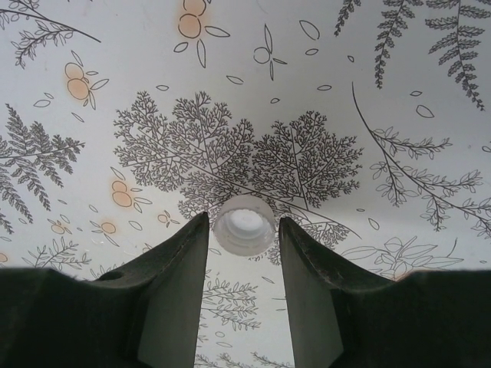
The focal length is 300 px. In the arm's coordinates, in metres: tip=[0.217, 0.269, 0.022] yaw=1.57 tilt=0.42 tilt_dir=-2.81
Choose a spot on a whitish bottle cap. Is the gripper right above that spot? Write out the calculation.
Whitish bottle cap: at (244, 225)
Where the gripper would land: (244, 218)
Offset right in the picture ≈ 0.000 m
Offset up in the picture ≈ -0.003 m
Picture right, in the arm's axes = (cos(yaw), sin(yaw)) = (cos(1.57), sin(1.57)) = (0.001, 1.000)
Picture up, in the arm's axes = (-sin(yaw), cos(yaw)) = (-1.000, 0.001)
Move = offset right · picture right + offset up · picture up = 0.000 · (0.001, 1.000) + (-0.003) · (-1.000, 0.001) = (0.003, 0.000) m
Target = tip + move = (0.217, 0.269) + (0.003, 0.000) = (0.220, 0.269) m
Length of the move = √(0.003² + 0.000²) = 0.003 m
Lined up (within 0.02 m)? 0.003 < 0.02, so yes
